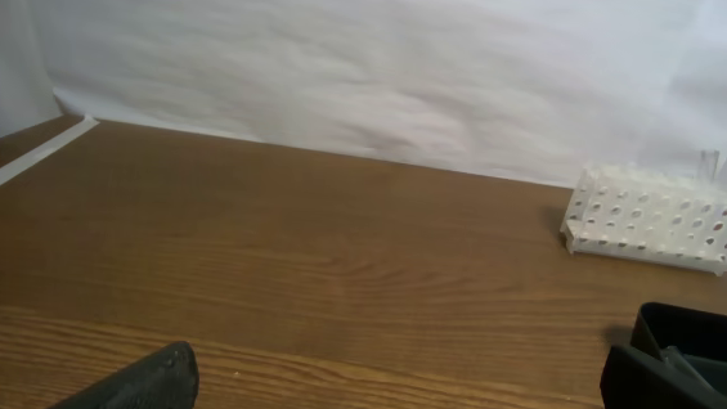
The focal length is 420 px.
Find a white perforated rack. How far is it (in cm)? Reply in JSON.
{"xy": [644, 215], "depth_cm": 45.0}
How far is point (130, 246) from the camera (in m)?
0.393
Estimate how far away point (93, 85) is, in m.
0.634
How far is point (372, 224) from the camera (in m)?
0.480
